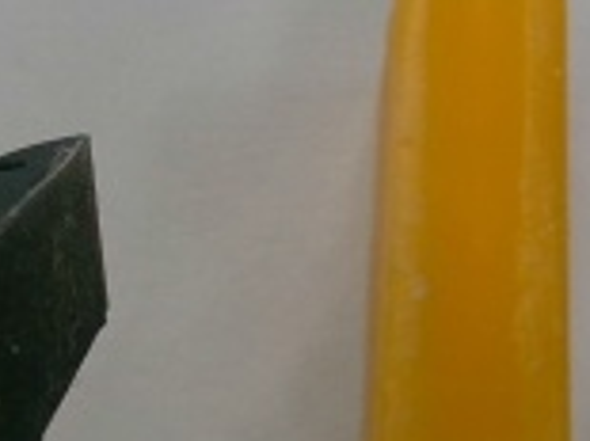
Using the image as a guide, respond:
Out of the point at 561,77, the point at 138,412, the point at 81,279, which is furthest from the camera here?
the point at 138,412

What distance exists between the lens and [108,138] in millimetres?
205

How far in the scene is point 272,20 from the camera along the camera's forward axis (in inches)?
8.24

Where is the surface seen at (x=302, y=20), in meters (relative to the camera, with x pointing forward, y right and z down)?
(0.209, 0.002, -0.051)

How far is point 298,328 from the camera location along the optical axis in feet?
0.632

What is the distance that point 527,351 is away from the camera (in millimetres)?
122

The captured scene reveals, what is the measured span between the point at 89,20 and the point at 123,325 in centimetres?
7.8

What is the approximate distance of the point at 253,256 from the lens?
197 mm

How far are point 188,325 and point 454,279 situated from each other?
0.281 ft

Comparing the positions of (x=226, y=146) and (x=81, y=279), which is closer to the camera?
(x=81, y=279)

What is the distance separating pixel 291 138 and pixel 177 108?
2.9cm

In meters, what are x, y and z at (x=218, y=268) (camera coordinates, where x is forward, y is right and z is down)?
(0.197, -0.018, 0.011)

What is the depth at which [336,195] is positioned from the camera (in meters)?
0.199

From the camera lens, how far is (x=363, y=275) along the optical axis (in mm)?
195

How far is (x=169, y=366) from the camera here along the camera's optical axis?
0.193m

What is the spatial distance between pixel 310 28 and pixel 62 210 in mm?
124

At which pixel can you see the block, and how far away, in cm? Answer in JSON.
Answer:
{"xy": [466, 268], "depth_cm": 12.6}

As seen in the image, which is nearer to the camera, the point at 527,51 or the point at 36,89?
the point at 527,51
